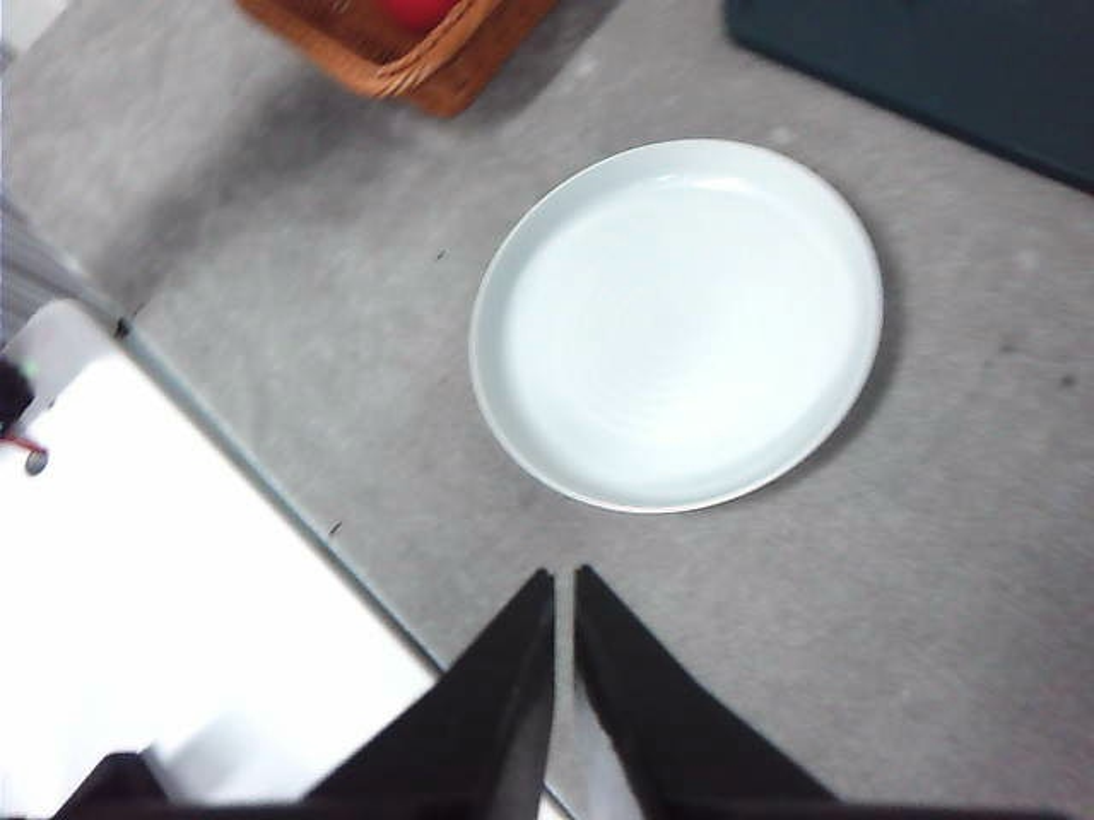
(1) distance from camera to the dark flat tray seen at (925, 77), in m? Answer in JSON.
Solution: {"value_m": 0.358}
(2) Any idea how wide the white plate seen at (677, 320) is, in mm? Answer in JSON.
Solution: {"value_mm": 187}
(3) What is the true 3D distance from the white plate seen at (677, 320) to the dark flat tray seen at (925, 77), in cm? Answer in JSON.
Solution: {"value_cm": 16.0}
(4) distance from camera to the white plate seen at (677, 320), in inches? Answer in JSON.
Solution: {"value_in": 14.2}
